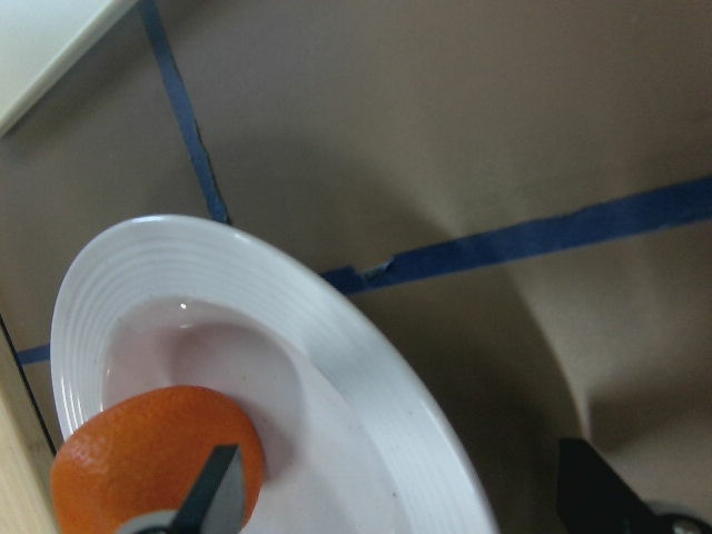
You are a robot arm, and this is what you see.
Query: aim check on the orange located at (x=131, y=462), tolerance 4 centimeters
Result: No.
